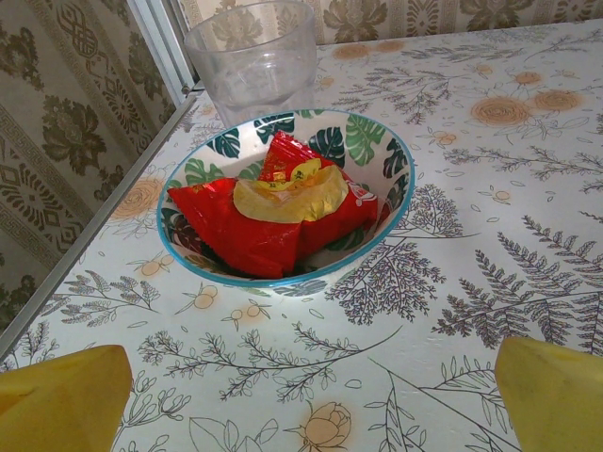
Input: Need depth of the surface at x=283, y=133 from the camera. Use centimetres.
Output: 21.8 centimetres
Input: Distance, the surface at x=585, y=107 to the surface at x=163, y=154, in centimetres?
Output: 32.6 centimetres
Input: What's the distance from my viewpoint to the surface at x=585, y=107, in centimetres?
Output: 26.0 centimetres
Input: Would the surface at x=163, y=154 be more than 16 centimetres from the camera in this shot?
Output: yes
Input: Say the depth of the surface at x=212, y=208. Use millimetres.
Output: 184 millimetres
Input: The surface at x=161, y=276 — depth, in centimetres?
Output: 21.9 centimetres
